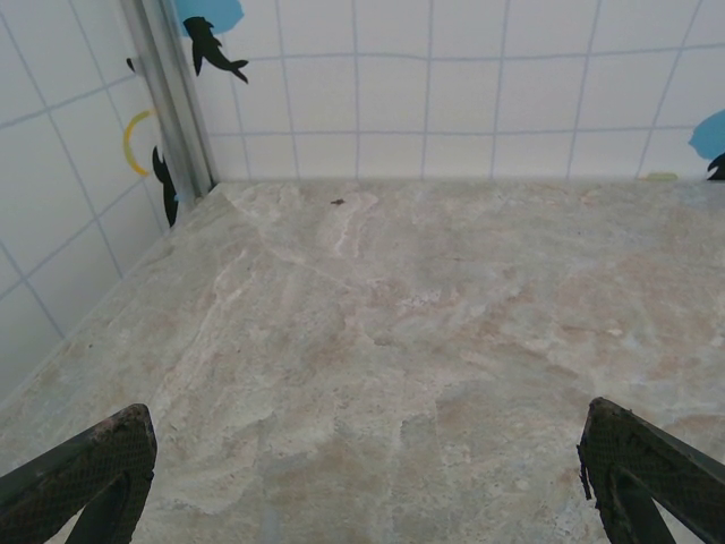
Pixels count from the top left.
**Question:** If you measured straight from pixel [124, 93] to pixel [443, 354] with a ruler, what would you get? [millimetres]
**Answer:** About 390 mm.

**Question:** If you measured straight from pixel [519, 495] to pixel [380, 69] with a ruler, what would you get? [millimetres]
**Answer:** About 397 mm.

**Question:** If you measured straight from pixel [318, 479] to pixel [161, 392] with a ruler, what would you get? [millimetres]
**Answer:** About 113 mm.

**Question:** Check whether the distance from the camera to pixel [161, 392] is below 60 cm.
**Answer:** yes

